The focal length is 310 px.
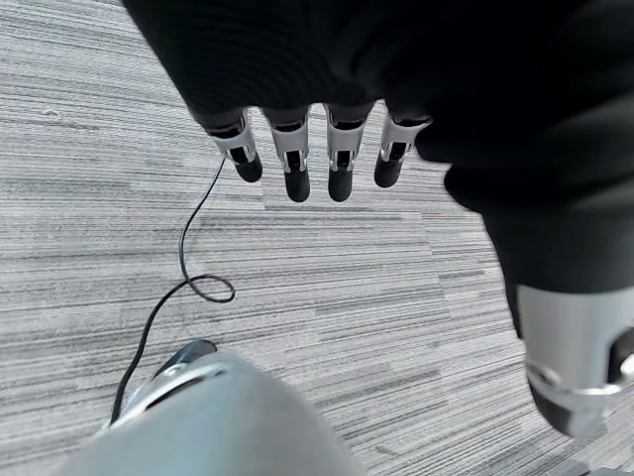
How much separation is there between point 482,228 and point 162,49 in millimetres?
1146

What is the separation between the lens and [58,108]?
1.866 ft

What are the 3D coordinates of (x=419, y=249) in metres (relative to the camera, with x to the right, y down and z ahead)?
(0.266, -0.019, 0.857)

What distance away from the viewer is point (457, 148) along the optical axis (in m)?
0.064

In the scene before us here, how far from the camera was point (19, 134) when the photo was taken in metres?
0.531

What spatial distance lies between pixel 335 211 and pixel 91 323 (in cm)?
52.1

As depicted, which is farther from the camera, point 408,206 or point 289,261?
point 408,206

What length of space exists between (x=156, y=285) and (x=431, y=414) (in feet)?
2.083

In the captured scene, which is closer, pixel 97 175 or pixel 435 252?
pixel 97 175

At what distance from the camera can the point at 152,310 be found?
0.526m

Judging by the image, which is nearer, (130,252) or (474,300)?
(130,252)

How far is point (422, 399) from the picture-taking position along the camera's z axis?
70.1cm

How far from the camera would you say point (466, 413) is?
75.2 centimetres

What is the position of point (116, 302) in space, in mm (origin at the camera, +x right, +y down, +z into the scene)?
(-338, 76, 510)

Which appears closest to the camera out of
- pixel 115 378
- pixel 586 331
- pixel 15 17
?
pixel 586 331

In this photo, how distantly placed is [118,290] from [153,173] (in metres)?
0.231

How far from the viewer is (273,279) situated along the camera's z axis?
0.628 meters

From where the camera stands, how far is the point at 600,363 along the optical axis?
6.4 cm

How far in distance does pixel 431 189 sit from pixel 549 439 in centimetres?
78.4

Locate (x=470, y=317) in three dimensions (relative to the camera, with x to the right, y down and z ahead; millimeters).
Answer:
(409, 172, 868)

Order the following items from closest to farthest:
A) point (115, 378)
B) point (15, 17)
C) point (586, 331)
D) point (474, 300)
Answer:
point (586, 331) → point (115, 378) → point (15, 17) → point (474, 300)

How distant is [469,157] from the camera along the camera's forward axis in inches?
2.49

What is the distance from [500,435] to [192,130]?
102.3 cm
